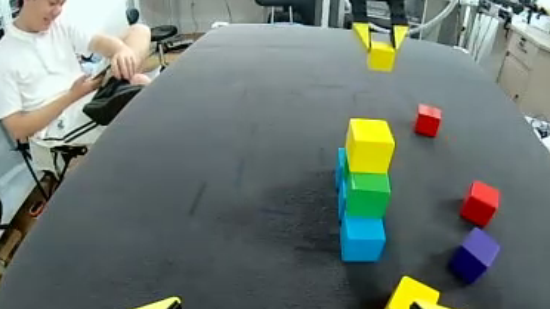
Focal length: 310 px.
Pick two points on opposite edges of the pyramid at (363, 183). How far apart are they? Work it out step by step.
Actual size ≈ 11.4 cm
Endpoints: (356, 261), (369, 119)
Apparent size = √((369 − 356)² + (261 − 119)²) = 143 px
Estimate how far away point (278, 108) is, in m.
0.418
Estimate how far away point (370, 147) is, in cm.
22.0
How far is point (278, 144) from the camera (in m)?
0.359
